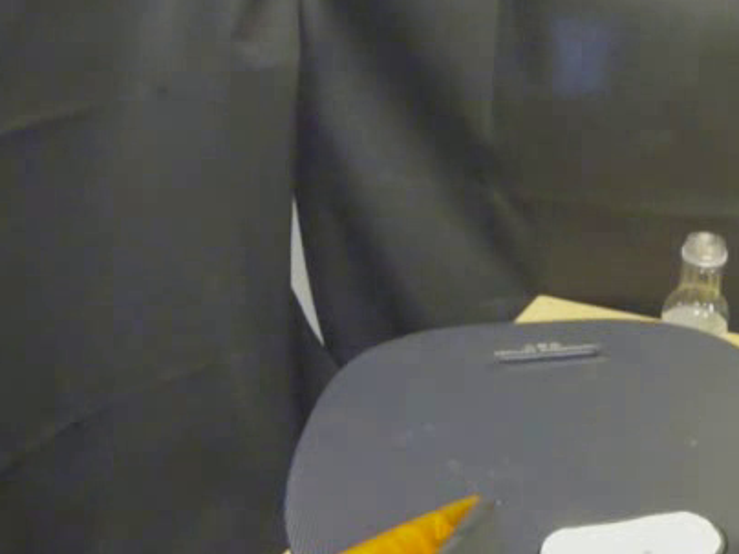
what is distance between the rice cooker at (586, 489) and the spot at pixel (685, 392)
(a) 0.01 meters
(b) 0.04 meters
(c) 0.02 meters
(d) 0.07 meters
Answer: d
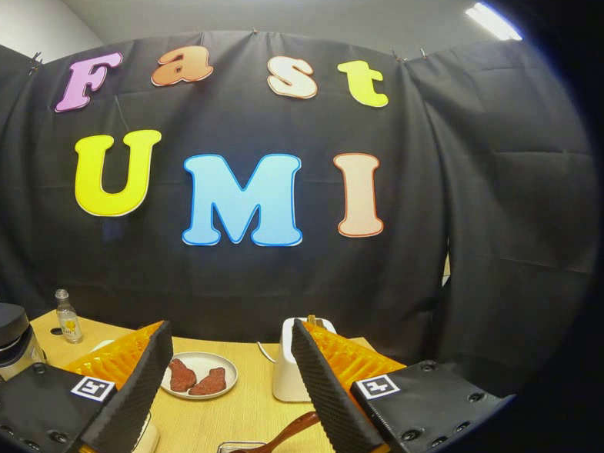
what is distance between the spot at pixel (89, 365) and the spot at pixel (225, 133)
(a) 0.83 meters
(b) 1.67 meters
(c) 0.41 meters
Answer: a
